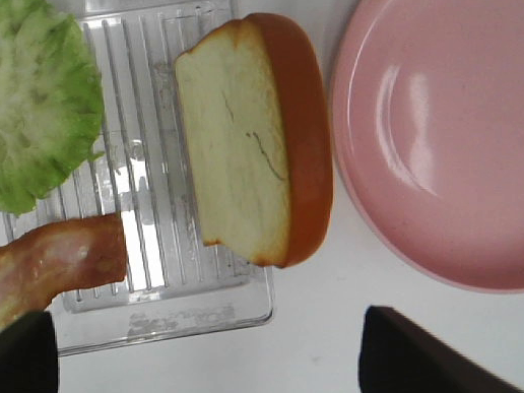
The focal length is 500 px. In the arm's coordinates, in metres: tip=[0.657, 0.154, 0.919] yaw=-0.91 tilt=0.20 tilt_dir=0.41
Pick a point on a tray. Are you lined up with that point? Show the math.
Tray: at (185, 287)
Going straight down, the gripper lands at: (186, 212)
Offset right in the picture ≈ 0.000 m
Offset up in the picture ≈ -0.048 m
Picture right, in the arm's axes = (cos(yaw), sin(yaw)) = (cos(-0.91), sin(-0.91)) = (0.614, -0.790)
Picture up, in the arm's axes = (-sin(yaw), cos(yaw)) = (0.790, 0.614)
Move = offset right × picture right + offset up × picture up = 0.000 × (0.614, -0.790) + (-0.048) × (0.790, 0.614) = (-0.038, -0.029) m
Goal = tip + move = (0.657, 0.154) + (-0.038, -0.029) = (0.619, 0.125) m
Distance to move = √((-0.038)² + (-0.029)²) = 0.048 m
Lined up (within 0.02 m)? 0.048 ≥ 0.02, so no
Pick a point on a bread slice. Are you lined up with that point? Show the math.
Bread slice: at (251, 92)
Going straight down, the gripper lands at: (186, 212)
Offset right in the picture ≈ 0.020 m
Offset up in the picture ≈ 0.064 m
Picture right, in the arm's axes = (cos(yaw), sin(yaw)) = (cos(-0.91), sin(-0.91)) = (0.614, -0.790)
Picture up, in the arm's axes = (-sin(yaw), cos(yaw)) = (0.790, 0.614)
Move = offset right × picture right + offset up × picture up = 0.020 × (0.614, -0.790) + 0.064 × (0.790, 0.614) = (0.063, 0.023) m
Goal = tip + move = (0.657, 0.154) + (0.063, 0.023) = (0.720, 0.177) m
Distance to move = √(0.063² + 0.023²) = 0.067 m
Lined up (within 0.02 m)? 0.067 ≥ 0.02, so no
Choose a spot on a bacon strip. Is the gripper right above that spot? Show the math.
Bacon strip: at (13, 279)
Going straight down, the gripper lands at: (186, 212)
Offset right in the picture ≈ -0.087 m
Offset up in the picture ≈ -0.024 m
Picture right, in the arm's axes = (cos(yaw), sin(yaw)) = (cos(-0.91), sin(-0.91)) = (0.614, -0.790)
Picture up, in the arm's axes = (-sin(yaw), cos(yaw)) = (0.790, 0.614)
Move = offset right × picture right + offset up × picture up = -0.087 × (0.614, -0.790) + (-0.024) × (0.790, 0.614) = (-0.072, 0.054) m
Goal = tip + move = (0.657, 0.154) + (-0.072, 0.054) = (0.585, 0.208) m
Distance to move = √((-0.072)² + 0.054²) = 0.090 m
Lined up (within 0.02 m)? 0.090 ≥ 0.02, so no
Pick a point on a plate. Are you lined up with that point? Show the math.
Plate: at (434, 96)
Going straight down, the gripper lands at: (186, 212)
Offset right in the picture ≈ 0.145 m
Offset up in the picture ≈ 0.071 m
Picture right, in the arm's axes = (cos(yaw), sin(yaw)) = (cos(-0.91), sin(-0.91)) = (0.614, -0.790)
Picture up, in the arm's axes = (-sin(yaw), cos(yaw)) = (0.790, 0.614)
Move = offset right × picture right + offset up × picture up = 0.145 × (0.614, -0.790) + 0.071 × (0.790, 0.614) = (0.145, -0.071) m
Goal = tip + move = (0.657, 0.154) + (0.145, -0.071) = (0.802, 0.083) m
Distance to move = √(0.145² + (-0.071)²) = 0.161 m
Lined up (within 0.02 m)? 0.161 ≥ 0.02, so no
